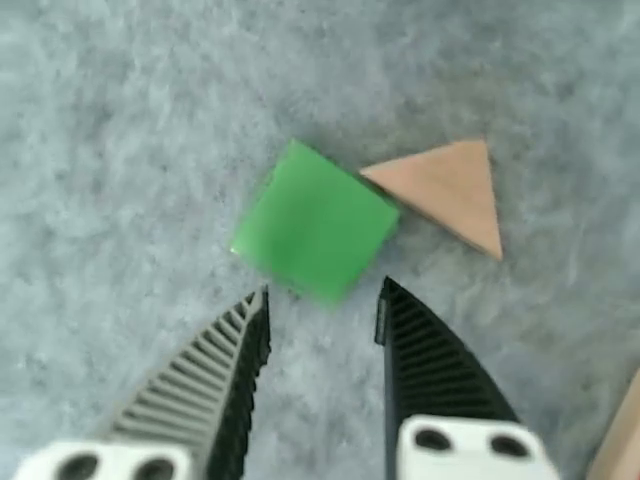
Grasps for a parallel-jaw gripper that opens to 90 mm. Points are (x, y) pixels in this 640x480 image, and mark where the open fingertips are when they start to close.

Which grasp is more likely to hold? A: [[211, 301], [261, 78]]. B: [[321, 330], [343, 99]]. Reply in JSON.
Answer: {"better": "B", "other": "slips"}

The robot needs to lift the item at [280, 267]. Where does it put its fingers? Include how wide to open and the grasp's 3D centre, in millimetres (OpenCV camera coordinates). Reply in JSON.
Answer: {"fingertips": [[208, 225], [519, 201]], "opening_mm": 90, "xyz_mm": [13, -8, 130]}

